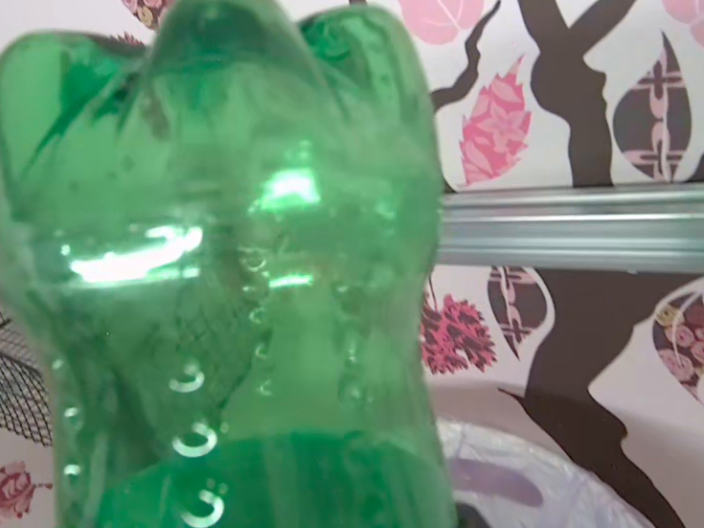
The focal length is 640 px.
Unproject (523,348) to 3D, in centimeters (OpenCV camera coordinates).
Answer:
(11.3, 5.0, 47.1)

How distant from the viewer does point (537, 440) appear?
51.8cm

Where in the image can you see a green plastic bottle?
(234,374)

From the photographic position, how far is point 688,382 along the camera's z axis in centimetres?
42.7

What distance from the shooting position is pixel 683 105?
1.065 ft

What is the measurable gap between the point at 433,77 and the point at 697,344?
21.0 centimetres

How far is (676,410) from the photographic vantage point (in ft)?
1.456

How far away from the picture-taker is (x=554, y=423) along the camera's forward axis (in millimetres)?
500

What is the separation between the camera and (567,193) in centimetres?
35.8

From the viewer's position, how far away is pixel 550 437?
0.511m

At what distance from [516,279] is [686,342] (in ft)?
0.318

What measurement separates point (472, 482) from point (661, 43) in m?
0.271

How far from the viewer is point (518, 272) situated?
0.434m

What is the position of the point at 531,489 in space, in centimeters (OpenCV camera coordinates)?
(10.2, 12.2, 42.2)
